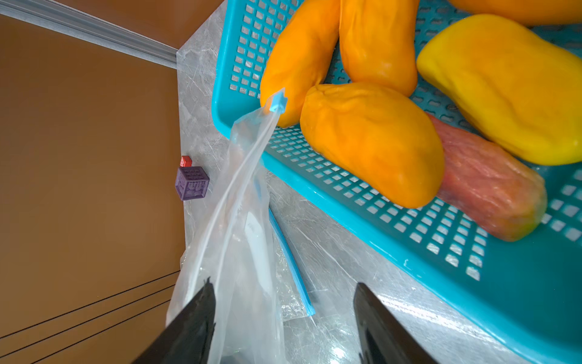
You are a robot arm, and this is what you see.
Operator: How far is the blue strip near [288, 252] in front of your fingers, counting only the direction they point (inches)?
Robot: About 7.0 in.
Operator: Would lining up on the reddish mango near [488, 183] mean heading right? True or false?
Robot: True.
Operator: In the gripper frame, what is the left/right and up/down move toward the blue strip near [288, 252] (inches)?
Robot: 0.1 in right, 6.1 in down.
